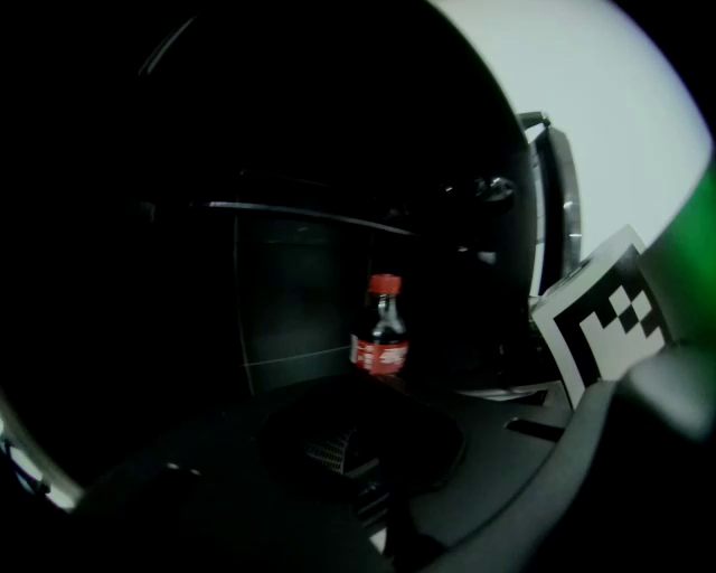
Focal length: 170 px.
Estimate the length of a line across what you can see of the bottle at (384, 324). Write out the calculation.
Actual size ~ 4.9 cm
Edge pixels: (355, 324), (404, 324)
Size in the image = 404 - 355 = 49 px
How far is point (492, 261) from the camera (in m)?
0.178
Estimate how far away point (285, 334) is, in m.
0.286
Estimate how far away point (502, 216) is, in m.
0.159
